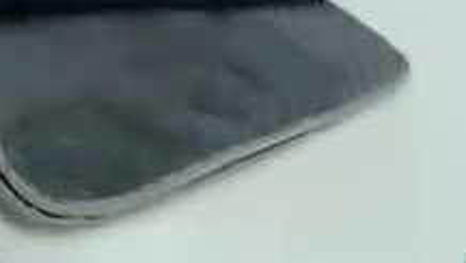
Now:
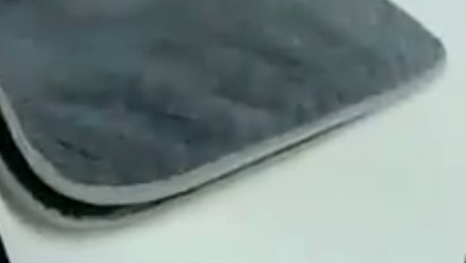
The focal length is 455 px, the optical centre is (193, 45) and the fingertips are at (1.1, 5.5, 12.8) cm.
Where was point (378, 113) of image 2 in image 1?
[343, 122]
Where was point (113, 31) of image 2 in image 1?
[89, 45]
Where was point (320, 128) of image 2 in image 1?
[284, 137]
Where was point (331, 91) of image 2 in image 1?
[295, 102]
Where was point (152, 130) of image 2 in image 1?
[125, 139]
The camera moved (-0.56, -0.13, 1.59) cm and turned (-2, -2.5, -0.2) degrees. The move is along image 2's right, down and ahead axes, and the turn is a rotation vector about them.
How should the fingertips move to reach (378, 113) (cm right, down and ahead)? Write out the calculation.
In image 1: (343, 122)
Lens distortion: too large to triangulate
Depth by eye ≈ 26.7 cm
Right of the camera ≈ 11.6 cm
Down from the camera ≈ 4.3 cm
From the fingertips = (right, down, depth) - fingertips = (11.6, 4.3, 26.7) - (1.1, 5.5, 12.8) = (10.5, -1.2, 13.9) cm
Between the fingers? no
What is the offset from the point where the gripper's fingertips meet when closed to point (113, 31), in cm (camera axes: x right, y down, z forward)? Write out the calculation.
In image 1: (89, 45)
Lens distortion: small
With the camera's turn undone = (89, 45) rotated by (2, 2.5, 0.2) degrees = (110, 29)
Disparity in x = 110 - 113 = -3 px, too small to triangulate
Depth by eye ≈ 28.1 cm
Right of the camera = (x - centre x) × depth / focal length = (113 - 193) × 28.1 / 455 = -4.9 cm
Down from the camera = (y - centre y) × depth / focal length = (31 - 45) × 28.1 / 455 = -0.9 cm
From the fingertips = (right, down, depth) - fingertips = (-4.9, -0.9, 28.1) - (1.1, 5.5, 12.8) = (-6.0, -6.4, 15.3) cm
Between the fingers? no
